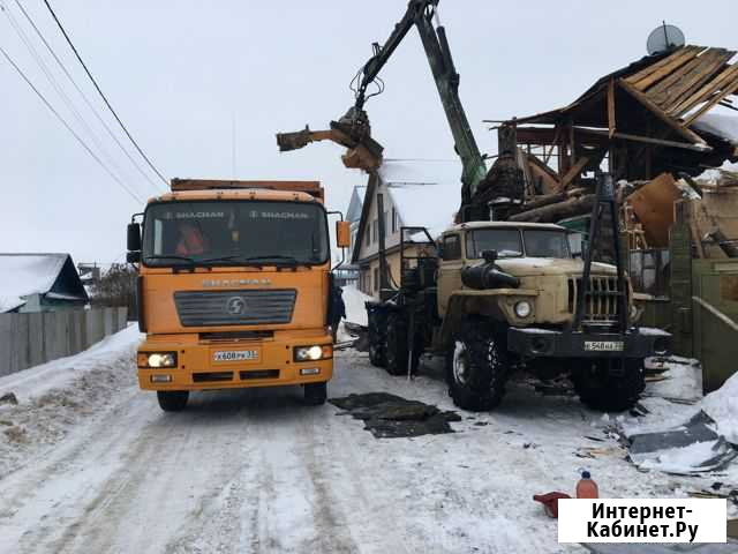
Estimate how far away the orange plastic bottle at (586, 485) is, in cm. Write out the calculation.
Opposite edges: (586, 469), (586, 498)
True size: about 20.0 cm
Size in pixels = 498 - 469 = 29 px
Focal length: about 590 px
Distance = focal length * true size / size in pixels = 590 * 20.0 / 29 = 406.9 cm
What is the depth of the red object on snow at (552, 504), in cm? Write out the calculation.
Opposite edges: (532, 496), (558, 512)
True size: about 21.1 cm
Size in pixels = sqrt((558 - 532)^2 + (512 - 496)^2) = 31 px
Distance = focal length * true size / size in pixels = 590 * 21.1 / 31 = 401.6 cm
